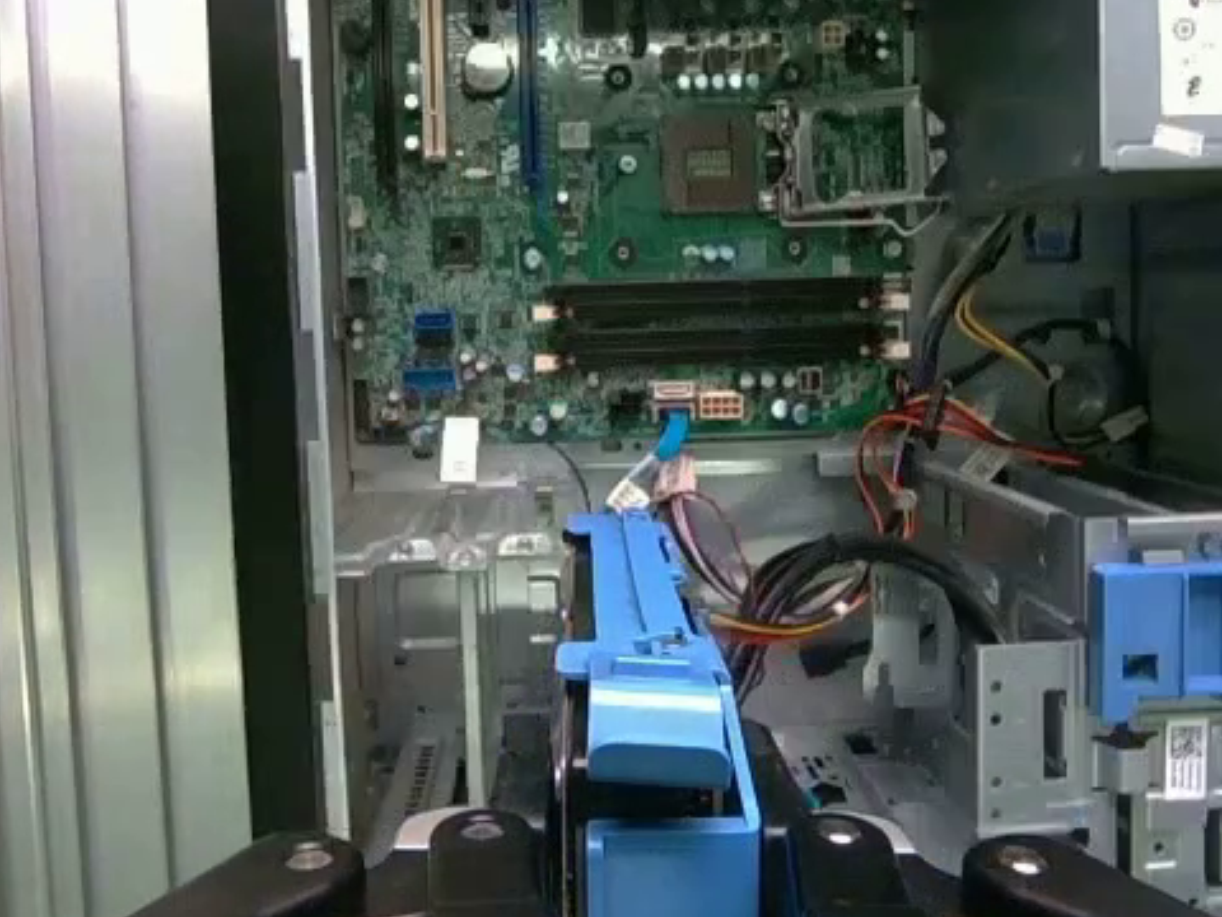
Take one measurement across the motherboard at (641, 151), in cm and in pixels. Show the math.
Real size: about 24.7 cm
Edges: (337, 157), (925, 147)
Size in the image = sqrt((925 - 337)^2 + (157 - 147)^2) = 588 px
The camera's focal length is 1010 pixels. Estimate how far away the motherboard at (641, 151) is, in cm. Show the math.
Distance from the camera = focal length * real size / size in the image = 1010 * 24.7 / 588 = 42.4 cm
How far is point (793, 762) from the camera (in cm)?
45.4
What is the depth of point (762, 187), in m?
0.437
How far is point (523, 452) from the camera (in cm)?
44.5
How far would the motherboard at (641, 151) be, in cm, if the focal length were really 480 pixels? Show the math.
Distance from the camera = focal length * real size / size in the image = 480 * 24.7 / 588 = 20.2 cm
